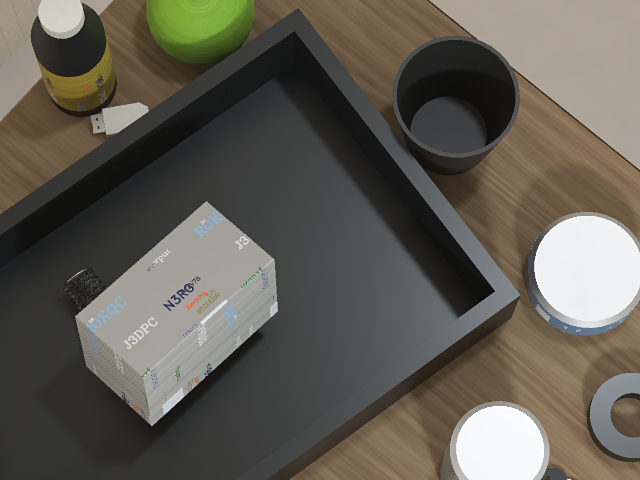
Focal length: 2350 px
Input: how far is the cup at pixel (x=454, y=102) from the can at pixel (x=584, y=273) in real life
Output: 0.5 feet
Input: Find the depth of the cup at pixel (x=454, y=102).
Output: 5.7 feet
Input: Tell me the distance between the camera and the bottle at pixel (x=73, y=57).
Output: 5.3 feet
Input: camera to the spot at pixel (x=30, y=459) distance pls
Output: 5.5 feet
Input: Who is nearer to the camera, the spot at pixel (x=543, y=6) or the plug at pixel (x=117, y=118)?
Output: the plug at pixel (x=117, y=118)
